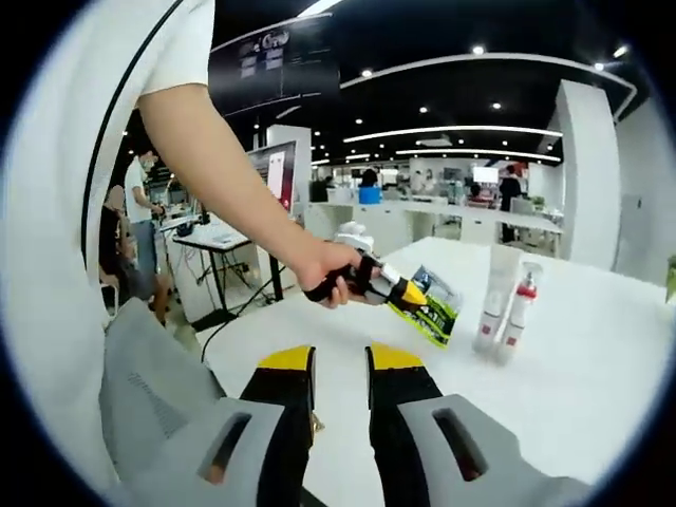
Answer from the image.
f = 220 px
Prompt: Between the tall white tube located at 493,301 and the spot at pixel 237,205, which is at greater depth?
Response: the tall white tube located at 493,301

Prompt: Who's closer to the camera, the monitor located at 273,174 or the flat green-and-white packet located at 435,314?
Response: the flat green-and-white packet

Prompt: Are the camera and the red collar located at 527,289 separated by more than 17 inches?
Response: no

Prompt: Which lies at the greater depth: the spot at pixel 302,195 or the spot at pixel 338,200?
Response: the spot at pixel 302,195

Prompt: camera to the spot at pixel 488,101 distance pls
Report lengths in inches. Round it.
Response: roughly 103 inches

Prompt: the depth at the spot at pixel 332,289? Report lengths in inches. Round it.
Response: roughly 13 inches

